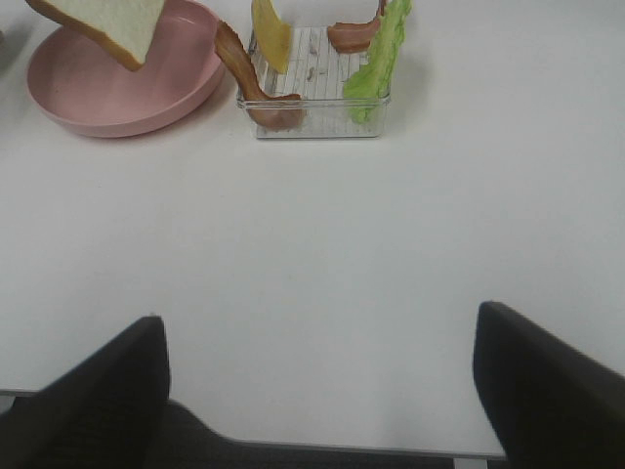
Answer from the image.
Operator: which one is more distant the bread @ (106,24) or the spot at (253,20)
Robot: spot at (253,20)
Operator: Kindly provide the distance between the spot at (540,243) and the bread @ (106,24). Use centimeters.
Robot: 37.5
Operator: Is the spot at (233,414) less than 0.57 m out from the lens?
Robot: Yes
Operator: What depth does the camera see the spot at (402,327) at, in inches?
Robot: 13.2
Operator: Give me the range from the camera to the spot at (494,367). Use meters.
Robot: 0.108
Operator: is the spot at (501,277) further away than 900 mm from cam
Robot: No
